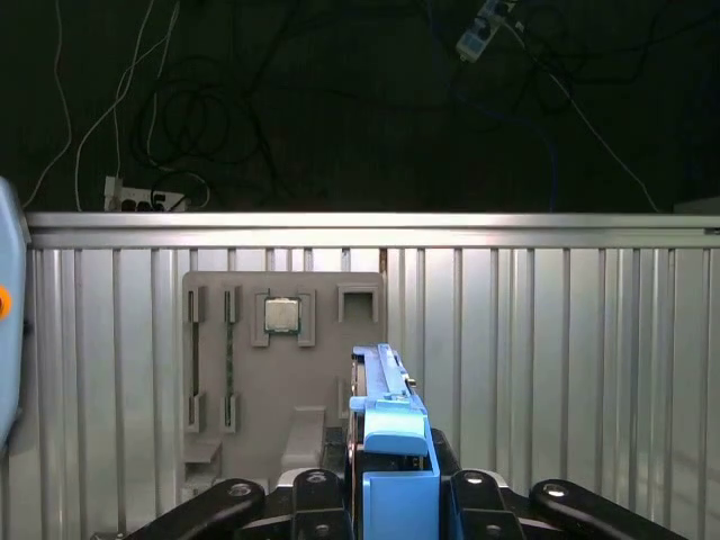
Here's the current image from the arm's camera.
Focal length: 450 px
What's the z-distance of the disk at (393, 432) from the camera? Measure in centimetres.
12.9 centimetres.

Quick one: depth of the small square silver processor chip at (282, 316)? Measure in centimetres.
45.0 centimetres.

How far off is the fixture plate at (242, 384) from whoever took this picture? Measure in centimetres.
46.1 centimetres.

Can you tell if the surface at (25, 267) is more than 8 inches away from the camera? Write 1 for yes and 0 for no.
1

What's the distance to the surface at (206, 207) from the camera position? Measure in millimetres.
1287 millimetres.

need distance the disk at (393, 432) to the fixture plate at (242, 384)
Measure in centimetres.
36.3 centimetres.

